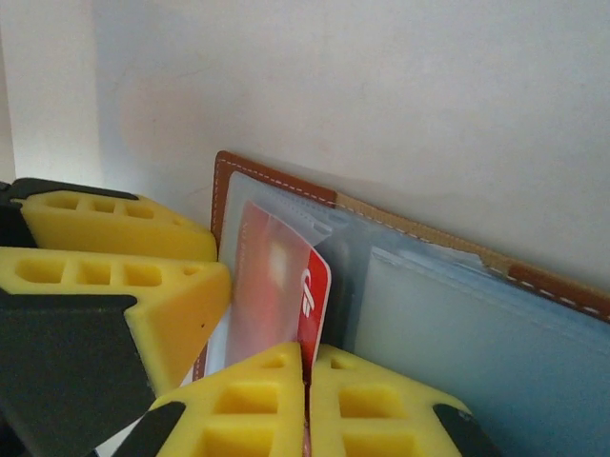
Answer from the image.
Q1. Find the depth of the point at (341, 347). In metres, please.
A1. 0.097

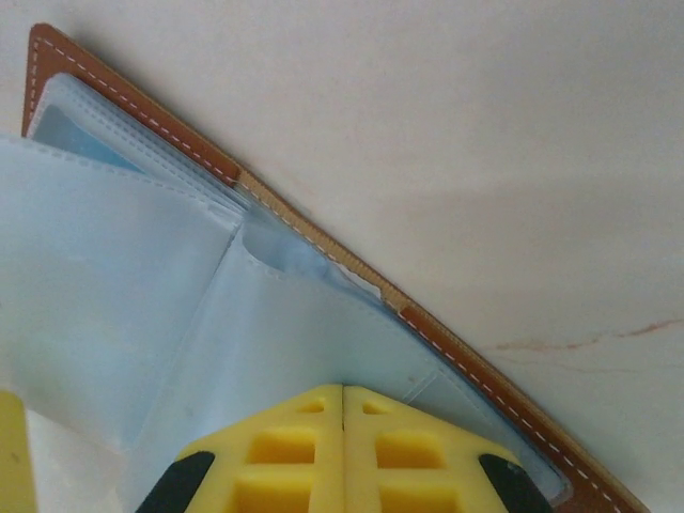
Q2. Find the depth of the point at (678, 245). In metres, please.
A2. 0.061

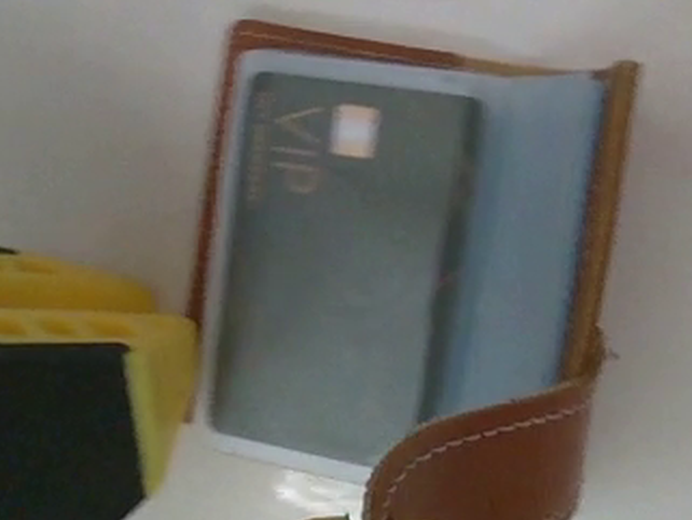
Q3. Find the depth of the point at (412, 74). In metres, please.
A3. 0.193

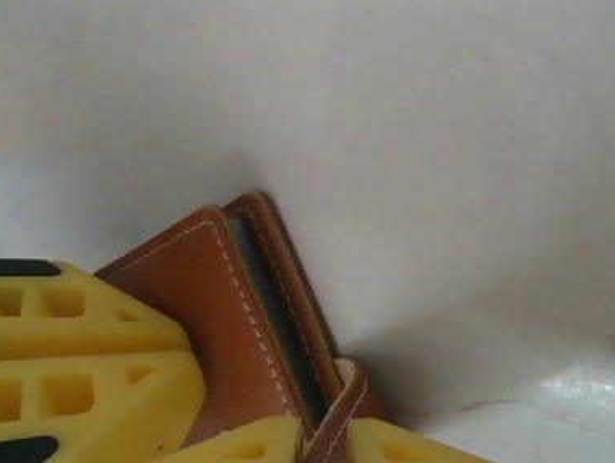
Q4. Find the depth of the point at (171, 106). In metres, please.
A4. 0.159

